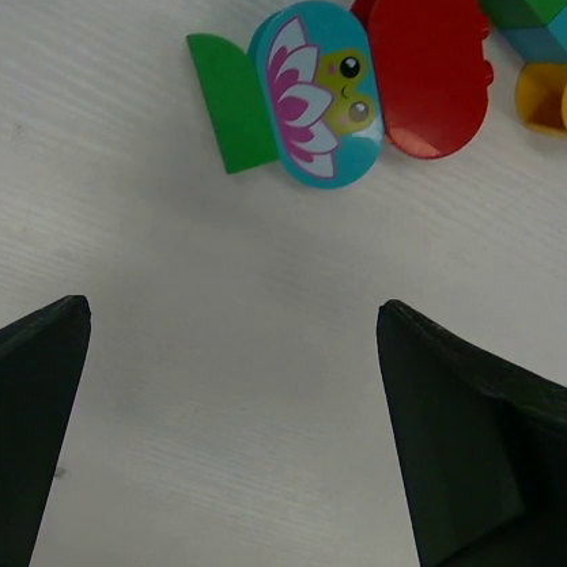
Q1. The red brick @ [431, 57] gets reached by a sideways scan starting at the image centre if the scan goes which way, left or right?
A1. right

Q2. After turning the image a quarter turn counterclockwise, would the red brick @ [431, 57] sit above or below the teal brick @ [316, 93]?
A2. above

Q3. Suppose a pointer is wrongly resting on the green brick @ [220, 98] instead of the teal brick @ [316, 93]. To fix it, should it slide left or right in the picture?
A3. right

